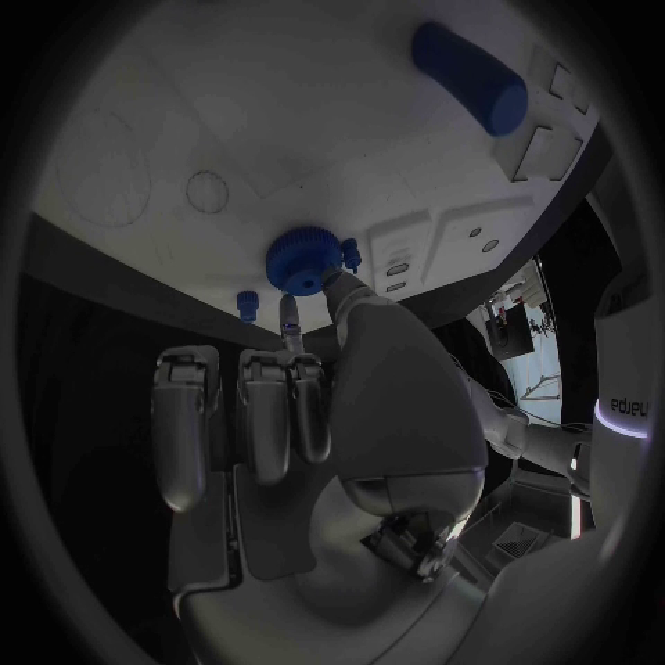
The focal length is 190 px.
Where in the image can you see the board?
[166, 126]

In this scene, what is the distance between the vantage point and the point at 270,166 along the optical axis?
6.5cm

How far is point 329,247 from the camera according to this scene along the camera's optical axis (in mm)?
125

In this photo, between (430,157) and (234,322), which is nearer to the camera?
(430,157)

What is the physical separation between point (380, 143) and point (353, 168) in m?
0.026

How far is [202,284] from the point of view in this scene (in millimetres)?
138

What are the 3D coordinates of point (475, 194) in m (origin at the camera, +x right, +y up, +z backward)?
(0.117, 0.087, -0.104)

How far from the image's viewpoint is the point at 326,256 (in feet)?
0.424

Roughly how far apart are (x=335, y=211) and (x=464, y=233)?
124 millimetres

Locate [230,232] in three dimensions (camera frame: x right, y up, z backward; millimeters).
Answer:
(-62, 51, -103)

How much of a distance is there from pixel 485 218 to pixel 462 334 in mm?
1433

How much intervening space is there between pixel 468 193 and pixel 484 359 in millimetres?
1574

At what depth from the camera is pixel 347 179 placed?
9.2 centimetres

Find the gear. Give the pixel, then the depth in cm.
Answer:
[304,259], 12.6 cm

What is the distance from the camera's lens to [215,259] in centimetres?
11.9

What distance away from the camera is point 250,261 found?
0.435 feet

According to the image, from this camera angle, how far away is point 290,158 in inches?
2.52

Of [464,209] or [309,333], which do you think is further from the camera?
[309,333]

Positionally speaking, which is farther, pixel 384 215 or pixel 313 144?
pixel 384 215
